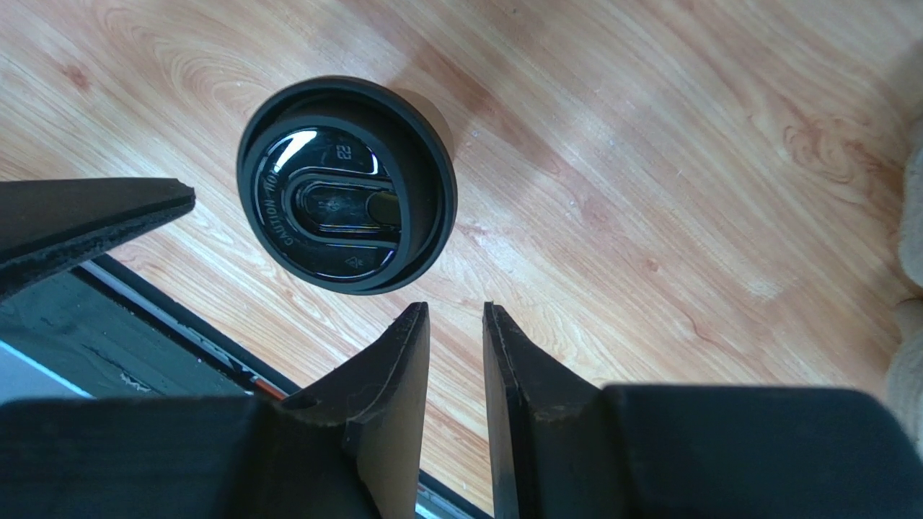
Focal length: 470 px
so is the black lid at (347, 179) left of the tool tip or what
Yep.
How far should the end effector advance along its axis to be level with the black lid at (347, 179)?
4.4 centimetres.
